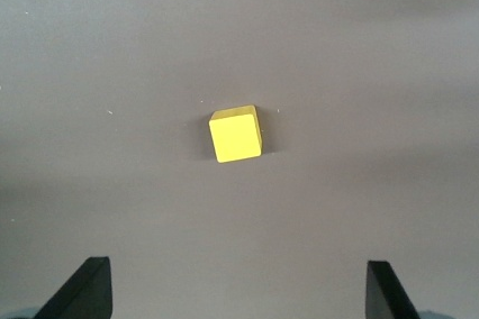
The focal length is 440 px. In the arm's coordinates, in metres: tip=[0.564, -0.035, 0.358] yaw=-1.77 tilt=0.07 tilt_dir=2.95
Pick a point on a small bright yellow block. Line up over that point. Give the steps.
Small bright yellow block: at (235, 127)
Where the gripper would land: (259, 105)
Error right in the image ≈ -0.024 m
Error up in the image ≈ -0.015 m
Image right, in the arm's axes = (cos(yaw), sin(yaw)) = (cos(-1.77), sin(-1.77)) = (-0.198, -0.980)
Image up, in the arm's axes = (-sin(yaw), cos(yaw)) = (0.980, -0.198)
Move = error right · image right + error up · image up = -0.024 · (-0.198, -0.980) + (-0.015) · (0.980, -0.198) = (-0.010, 0.026) m
Goal = tip + move = (0.564, -0.035) + (-0.010, 0.026) = (0.554, -0.009) m
Distance to move = √((-0.010)² + 0.026²) = 0.028 m
Lined up to begin with (within 0.02 m)? 0.028 ≥ 0.02, so no
